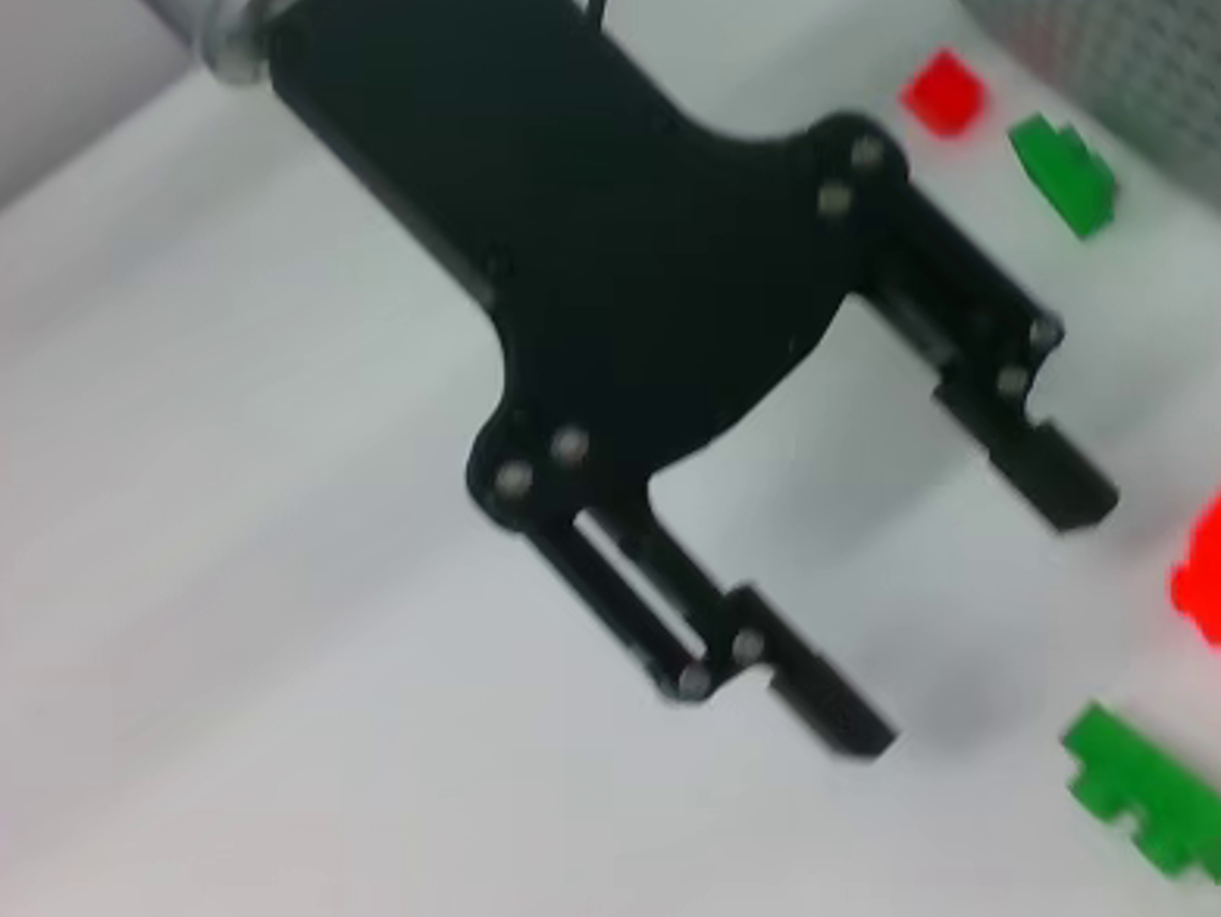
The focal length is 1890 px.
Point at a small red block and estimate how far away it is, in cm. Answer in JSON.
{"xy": [947, 95], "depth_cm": 47.6}
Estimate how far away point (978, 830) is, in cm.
33.4
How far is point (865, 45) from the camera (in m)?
0.530
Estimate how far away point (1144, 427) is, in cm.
38.0
